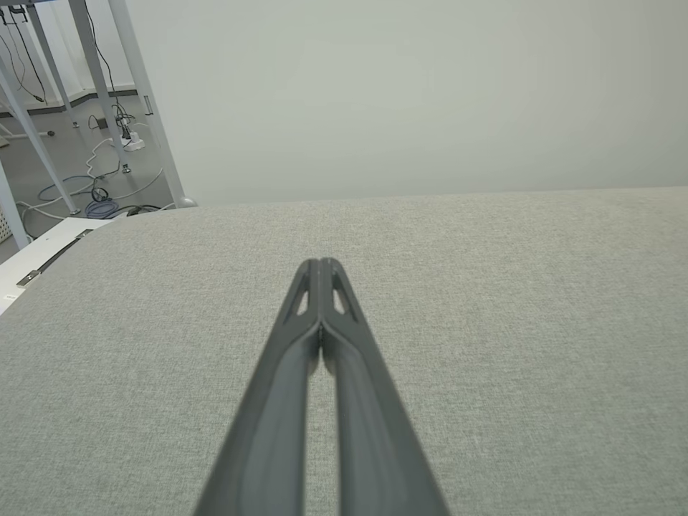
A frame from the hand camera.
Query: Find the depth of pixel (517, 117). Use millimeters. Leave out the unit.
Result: 639
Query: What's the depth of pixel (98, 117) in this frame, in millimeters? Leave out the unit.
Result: 2137
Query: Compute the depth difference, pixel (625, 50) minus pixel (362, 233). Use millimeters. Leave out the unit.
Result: 189
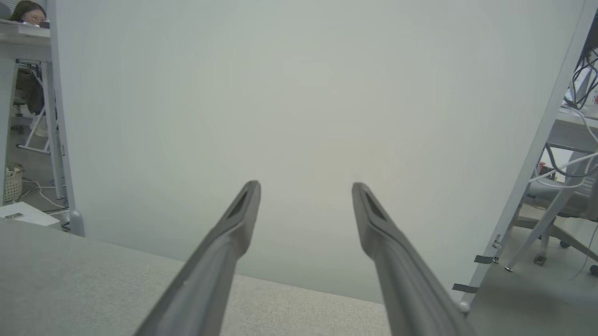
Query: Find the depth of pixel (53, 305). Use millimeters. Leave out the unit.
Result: 283
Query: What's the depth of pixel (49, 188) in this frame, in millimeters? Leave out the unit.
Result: 1313
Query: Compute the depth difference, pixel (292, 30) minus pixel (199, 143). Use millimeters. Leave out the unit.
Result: -97
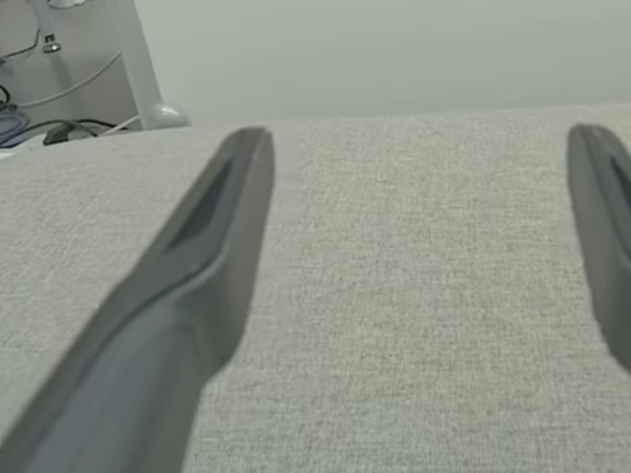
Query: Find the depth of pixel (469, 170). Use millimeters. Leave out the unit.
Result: 373
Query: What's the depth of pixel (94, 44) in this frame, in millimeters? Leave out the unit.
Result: 1663
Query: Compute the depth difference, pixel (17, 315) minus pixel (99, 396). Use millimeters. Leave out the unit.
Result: 282
